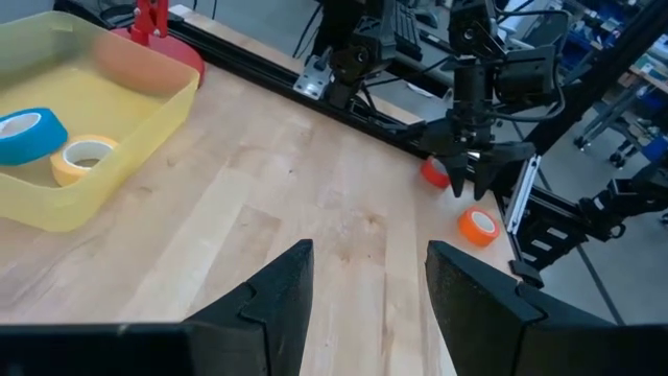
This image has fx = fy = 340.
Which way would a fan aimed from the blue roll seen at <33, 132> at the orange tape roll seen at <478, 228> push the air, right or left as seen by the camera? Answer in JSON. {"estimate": "right"}
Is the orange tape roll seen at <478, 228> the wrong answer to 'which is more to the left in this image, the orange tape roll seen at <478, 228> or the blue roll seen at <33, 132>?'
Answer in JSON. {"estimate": "yes"}
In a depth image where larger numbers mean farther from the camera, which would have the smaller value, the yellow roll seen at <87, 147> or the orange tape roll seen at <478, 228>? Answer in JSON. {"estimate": "the yellow roll"}
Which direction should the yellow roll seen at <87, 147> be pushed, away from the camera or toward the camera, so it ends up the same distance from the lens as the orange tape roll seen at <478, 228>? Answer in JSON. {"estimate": "away from the camera"}
